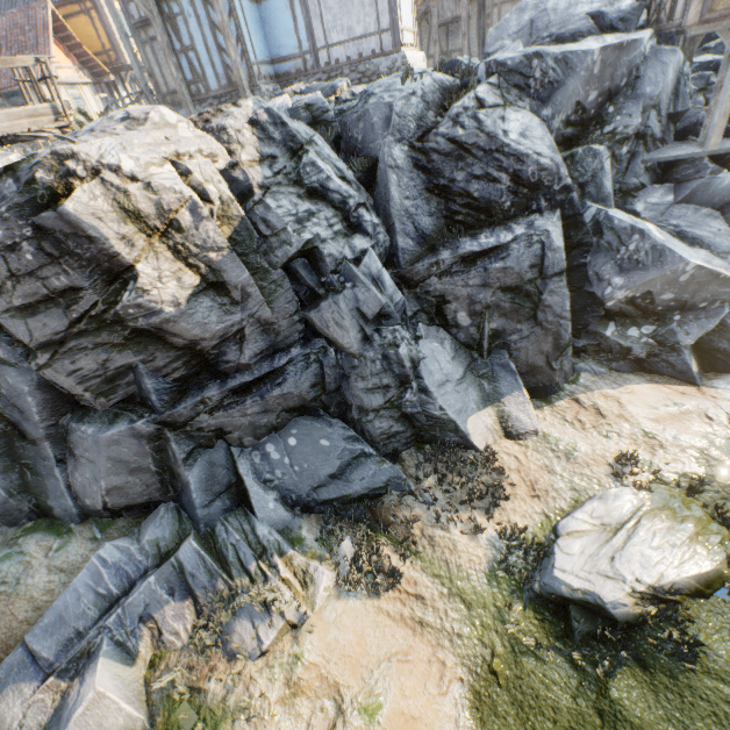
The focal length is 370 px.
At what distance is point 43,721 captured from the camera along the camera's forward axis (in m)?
6.06

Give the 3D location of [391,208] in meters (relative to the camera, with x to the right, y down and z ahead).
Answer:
(0.61, -3.64, 8.67)

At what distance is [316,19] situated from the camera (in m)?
12.9

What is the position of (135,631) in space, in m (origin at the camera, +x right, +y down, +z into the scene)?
(-4.14, 4.82, 6.73)

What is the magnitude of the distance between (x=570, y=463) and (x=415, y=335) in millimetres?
4755

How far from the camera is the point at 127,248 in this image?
6084 mm

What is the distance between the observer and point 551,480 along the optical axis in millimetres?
8578

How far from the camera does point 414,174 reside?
8.90 metres

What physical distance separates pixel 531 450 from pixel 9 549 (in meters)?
12.1

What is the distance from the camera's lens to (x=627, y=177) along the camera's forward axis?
37.7 feet

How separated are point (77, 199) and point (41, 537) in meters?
7.58

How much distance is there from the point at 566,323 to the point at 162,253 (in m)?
9.23

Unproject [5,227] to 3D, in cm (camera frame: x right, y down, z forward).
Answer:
(-542, -208, 563)

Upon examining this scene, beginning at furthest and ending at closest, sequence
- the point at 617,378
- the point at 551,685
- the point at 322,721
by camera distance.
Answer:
the point at 617,378 → the point at 551,685 → the point at 322,721

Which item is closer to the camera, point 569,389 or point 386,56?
point 569,389

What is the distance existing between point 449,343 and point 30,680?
1041 centimetres

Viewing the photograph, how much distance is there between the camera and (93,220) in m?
5.71

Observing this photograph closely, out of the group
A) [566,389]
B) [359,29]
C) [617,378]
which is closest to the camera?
[566,389]

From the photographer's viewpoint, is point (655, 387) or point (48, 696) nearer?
point (48, 696)

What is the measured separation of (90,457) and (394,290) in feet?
24.2

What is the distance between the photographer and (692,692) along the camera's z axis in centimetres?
572

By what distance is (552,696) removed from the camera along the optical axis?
5.93m
